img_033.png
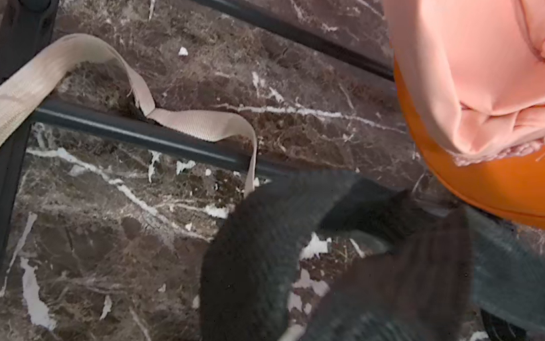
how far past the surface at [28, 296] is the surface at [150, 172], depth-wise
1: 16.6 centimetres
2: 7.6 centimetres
2
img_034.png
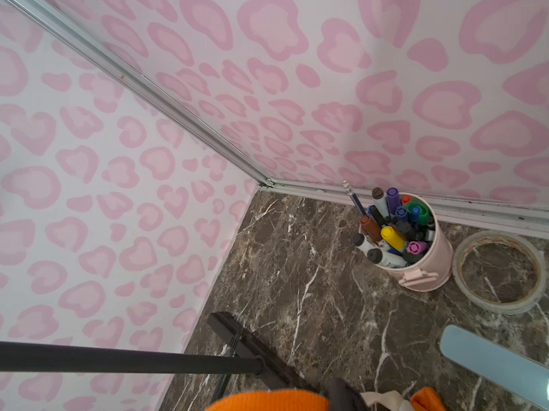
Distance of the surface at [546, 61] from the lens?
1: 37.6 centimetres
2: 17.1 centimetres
2
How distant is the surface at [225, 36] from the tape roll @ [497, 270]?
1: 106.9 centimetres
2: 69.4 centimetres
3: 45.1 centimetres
3
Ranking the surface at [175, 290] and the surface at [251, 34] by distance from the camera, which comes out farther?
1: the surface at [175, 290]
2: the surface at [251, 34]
1
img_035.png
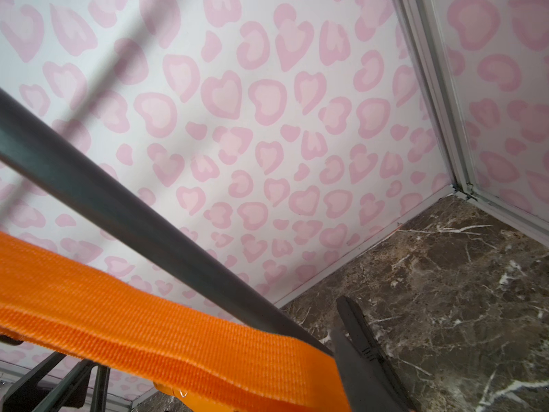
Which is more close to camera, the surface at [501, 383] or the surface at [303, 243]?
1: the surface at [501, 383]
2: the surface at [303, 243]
1
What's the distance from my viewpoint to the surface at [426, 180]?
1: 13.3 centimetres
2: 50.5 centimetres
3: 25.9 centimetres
2
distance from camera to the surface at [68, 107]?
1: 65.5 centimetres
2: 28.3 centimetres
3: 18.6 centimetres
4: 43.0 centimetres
4
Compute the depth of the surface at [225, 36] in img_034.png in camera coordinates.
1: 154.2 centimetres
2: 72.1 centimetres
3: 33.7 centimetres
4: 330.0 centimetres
3
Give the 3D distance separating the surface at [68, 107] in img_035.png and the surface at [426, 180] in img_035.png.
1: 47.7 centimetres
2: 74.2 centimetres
2
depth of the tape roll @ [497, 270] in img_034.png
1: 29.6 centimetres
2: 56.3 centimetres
1
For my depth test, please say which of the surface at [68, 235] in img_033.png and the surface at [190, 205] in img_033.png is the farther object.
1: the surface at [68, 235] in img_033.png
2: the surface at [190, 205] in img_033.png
2
